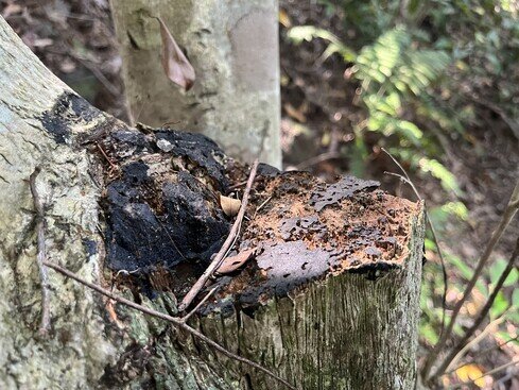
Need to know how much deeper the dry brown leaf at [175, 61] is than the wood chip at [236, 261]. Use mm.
136
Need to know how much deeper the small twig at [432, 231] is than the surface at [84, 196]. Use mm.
116
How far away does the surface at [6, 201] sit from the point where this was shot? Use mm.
386
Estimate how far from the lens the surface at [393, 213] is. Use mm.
431
